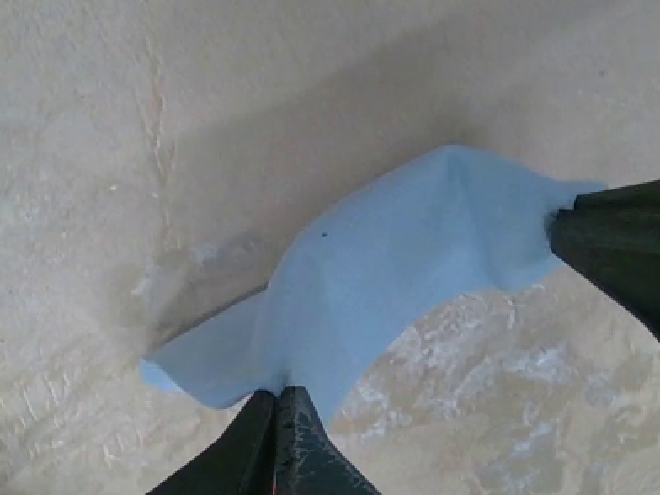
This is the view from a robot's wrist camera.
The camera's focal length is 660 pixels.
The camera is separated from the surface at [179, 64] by 19.3 cm.
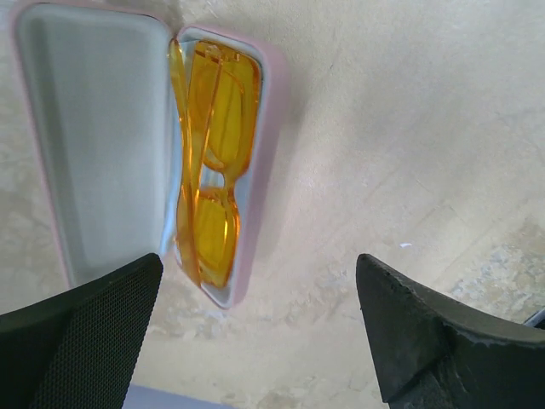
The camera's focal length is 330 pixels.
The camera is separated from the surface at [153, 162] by 21.8 cm.
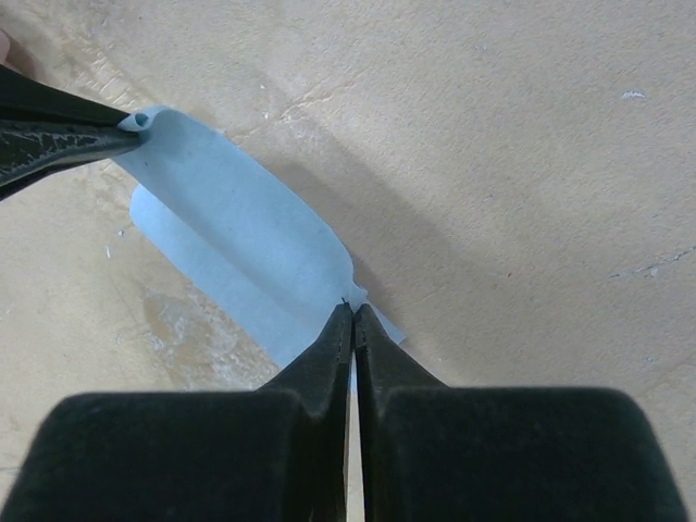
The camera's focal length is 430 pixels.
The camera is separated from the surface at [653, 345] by 15.4 cm.
